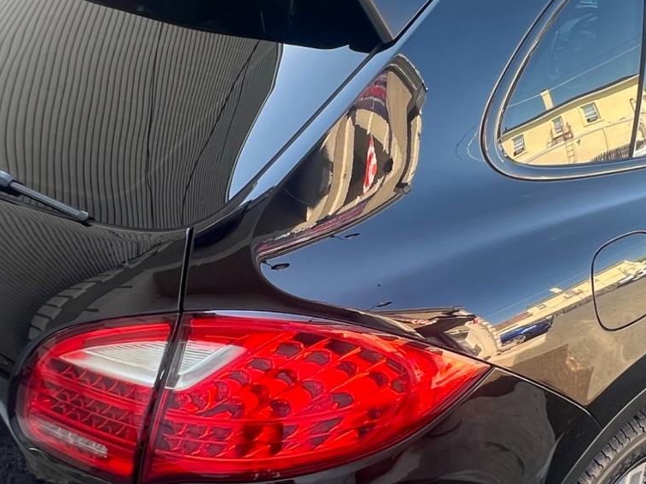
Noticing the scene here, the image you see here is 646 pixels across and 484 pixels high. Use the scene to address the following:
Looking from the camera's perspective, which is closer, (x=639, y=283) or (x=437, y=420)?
(x=437, y=420)

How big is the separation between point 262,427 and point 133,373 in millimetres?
210

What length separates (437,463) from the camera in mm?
1284

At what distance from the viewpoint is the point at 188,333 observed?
1226mm

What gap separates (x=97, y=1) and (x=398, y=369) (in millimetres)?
1024

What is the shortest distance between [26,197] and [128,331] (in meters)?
0.39

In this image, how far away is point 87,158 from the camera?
1.48 m

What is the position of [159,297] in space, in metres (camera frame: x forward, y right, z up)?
(1.25, -0.24, -0.09)

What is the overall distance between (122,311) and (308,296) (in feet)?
0.93

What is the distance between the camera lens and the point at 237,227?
1270mm

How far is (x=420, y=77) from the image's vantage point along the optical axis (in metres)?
1.40

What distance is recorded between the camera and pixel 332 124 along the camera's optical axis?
1.32 meters

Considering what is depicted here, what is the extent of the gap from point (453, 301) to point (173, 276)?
0.45 meters

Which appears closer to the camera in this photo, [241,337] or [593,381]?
[241,337]

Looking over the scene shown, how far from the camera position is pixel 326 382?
4.02 feet

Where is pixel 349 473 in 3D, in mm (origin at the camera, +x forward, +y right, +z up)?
(1235, 42, -360)

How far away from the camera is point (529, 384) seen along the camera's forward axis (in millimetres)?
1395

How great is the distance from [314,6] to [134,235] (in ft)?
1.68

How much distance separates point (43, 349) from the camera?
52.5 inches

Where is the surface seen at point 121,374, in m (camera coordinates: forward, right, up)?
(1.26, -0.30, -0.20)
